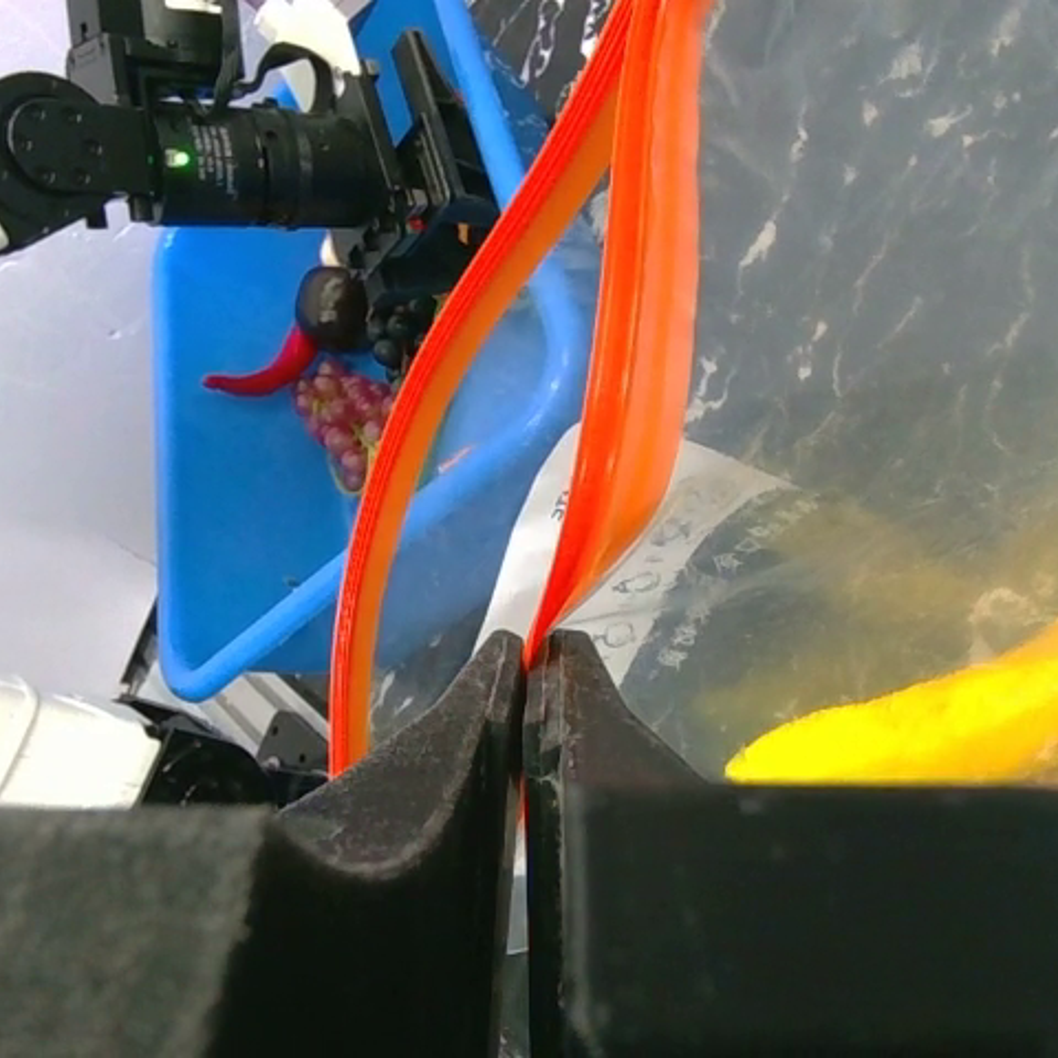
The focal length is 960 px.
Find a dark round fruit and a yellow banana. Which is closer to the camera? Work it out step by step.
Dark round fruit: pixel (331, 296), depth: about 65.6 cm
Yellow banana: pixel (1012, 717), depth: about 28.4 cm
Compare the depths: 28.4 < 65.6
Closer: yellow banana
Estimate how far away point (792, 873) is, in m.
0.032
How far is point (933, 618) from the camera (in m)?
0.346
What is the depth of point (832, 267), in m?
0.392
